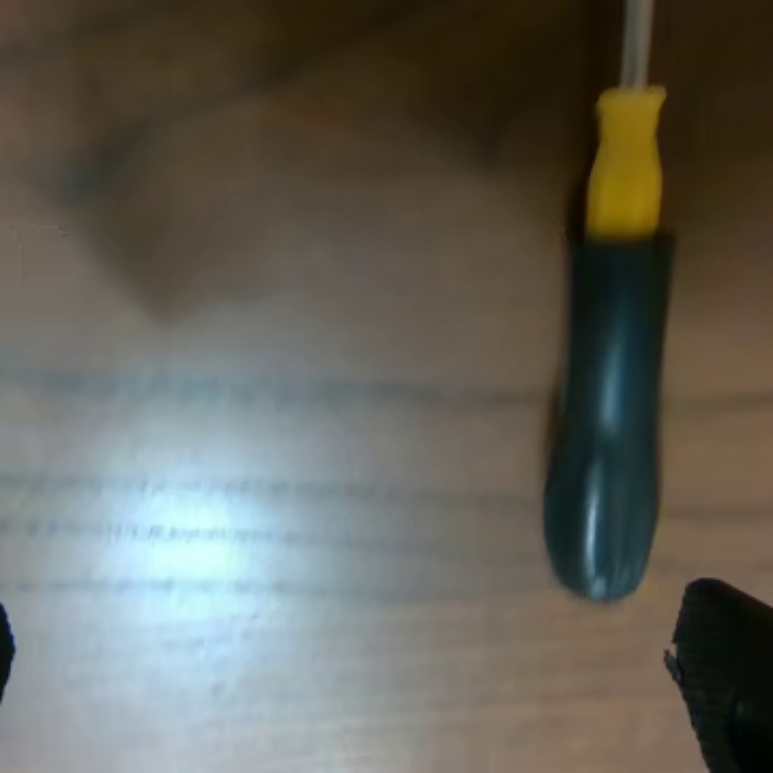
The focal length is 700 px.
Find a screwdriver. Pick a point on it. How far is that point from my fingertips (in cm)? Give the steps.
Where the fingertips would meet: pixel (333, 639), depth ≈ 9.5 cm
Screwdriver: pixel (602, 494), depth ≈ 13.4 cm
Ahead = object depth - fingertip depth = 13.4 - 9.5 = 3.9 cm
Right of the fingertips ≈ 5.2 cm
Down from the fingertips ≈ -1.3 cm
Distance = √(ahead² + right² + down²) = √(3.9² + 5.2² + (-1.3)²) = 6.6 cm
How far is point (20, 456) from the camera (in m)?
0.146
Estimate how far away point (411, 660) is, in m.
0.168
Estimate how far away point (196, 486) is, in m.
0.150
